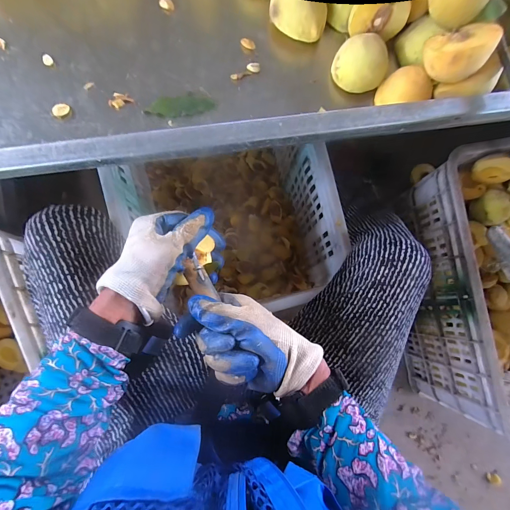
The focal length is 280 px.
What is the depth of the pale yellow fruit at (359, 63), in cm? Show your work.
Opposite edges: (359, 33), (359, 94)
Real span ≈ 7.0 cm
Apparent span = 94 - 33 = 61 px
Depth = focal length × real span / apparent span = 280 × 7.0 / 61 = 32.1 cm
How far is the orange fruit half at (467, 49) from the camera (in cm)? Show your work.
Opposite edges: (422, 61), (503, 35)
Real span ≈ 8.8 cm
Apparent span = √((503 - 422)² + (61 - 35)²) = 85 px
Depth = focal length × real span / apparent span = 280 × 8.8 / 85 = 29.0 cm
